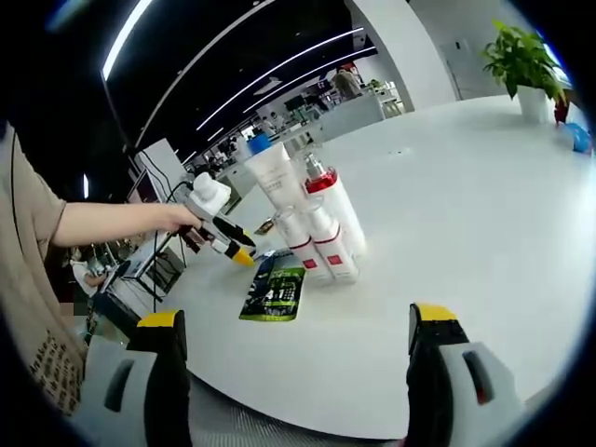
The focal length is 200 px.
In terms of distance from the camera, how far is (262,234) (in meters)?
0.494

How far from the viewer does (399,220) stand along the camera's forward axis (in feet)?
0.921

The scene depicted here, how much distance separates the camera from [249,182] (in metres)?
2.931

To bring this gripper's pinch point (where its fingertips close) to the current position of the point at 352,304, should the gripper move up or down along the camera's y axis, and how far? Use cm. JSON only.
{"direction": "down", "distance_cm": 4.1}

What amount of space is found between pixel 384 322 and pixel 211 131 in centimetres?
576.9

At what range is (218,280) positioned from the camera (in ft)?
1.361

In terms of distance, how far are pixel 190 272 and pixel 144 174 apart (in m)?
0.399

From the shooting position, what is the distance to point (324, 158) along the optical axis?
2.556 feet

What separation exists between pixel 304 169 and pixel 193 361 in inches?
13.92

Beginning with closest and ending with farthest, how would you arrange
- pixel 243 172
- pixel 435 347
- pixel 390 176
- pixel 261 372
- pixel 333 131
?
pixel 435 347 < pixel 261 372 < pixel 390 176 < pixel 333 131 < pixel 243 172

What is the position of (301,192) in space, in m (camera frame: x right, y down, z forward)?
(0.006, -0.038, 0.241)

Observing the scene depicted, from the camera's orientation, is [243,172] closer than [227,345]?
No

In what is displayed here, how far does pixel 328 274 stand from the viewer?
241mm

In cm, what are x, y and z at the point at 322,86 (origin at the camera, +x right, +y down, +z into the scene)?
(62.3, -328.3, 385.9)

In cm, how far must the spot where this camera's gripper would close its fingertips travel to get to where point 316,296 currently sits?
13.1

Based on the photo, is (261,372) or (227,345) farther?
(227,345)

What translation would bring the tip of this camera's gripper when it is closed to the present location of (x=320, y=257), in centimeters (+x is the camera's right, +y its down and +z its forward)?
(1.7, -1.4, 10.1)

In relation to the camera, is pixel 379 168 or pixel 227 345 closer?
pixel 227 345

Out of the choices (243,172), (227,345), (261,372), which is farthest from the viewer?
(243,172)

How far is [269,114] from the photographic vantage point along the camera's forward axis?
475.3 centimetres

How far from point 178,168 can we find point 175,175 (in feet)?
0.668

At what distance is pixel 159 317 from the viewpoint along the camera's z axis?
7.8cm

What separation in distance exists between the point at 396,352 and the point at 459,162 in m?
0.390

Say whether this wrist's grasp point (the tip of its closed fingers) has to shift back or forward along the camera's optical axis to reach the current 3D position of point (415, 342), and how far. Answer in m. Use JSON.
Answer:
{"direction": "back", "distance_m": 0.066}

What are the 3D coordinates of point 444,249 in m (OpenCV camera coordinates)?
(0.185, 0.033, 0.193)

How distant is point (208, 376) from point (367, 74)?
5791 millimetres

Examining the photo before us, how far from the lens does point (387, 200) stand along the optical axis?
13.18 inches
